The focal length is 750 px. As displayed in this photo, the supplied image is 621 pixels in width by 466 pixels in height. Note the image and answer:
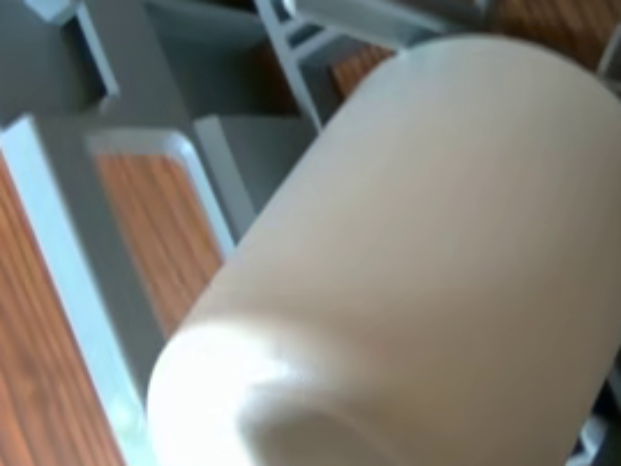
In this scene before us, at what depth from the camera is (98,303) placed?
13.2 cm

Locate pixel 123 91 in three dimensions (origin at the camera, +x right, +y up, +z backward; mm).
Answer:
(-36, 28, -156)

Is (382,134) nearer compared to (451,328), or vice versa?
(451,328)

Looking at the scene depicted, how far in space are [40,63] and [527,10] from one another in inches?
4.45

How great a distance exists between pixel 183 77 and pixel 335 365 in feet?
0.352

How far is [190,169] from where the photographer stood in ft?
0.544

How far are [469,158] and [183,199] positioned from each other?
15.6 centimetres

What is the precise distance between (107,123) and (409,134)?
0.063 metres

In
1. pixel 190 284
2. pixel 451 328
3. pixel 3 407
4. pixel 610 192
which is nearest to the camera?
pixel 451 328

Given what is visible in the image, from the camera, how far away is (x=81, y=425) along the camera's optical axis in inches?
11.28

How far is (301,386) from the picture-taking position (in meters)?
0.091

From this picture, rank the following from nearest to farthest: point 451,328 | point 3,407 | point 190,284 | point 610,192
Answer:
point 451,328, point 610,192, point 190,284, point 3,407

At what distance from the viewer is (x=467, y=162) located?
0.354 ft

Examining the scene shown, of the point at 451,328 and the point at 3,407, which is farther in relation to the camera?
the point at 3,407

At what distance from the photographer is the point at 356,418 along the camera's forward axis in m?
0.088

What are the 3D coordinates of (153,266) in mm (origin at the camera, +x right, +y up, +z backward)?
(-51, -11, -261)

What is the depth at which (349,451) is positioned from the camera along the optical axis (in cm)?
9.0

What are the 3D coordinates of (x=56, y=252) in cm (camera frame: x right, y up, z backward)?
(-4.2, -0.3, -13.5)

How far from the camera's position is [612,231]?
113 mm

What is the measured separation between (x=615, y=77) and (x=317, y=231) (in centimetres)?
9.3

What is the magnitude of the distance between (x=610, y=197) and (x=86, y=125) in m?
0.094

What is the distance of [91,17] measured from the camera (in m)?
0.157
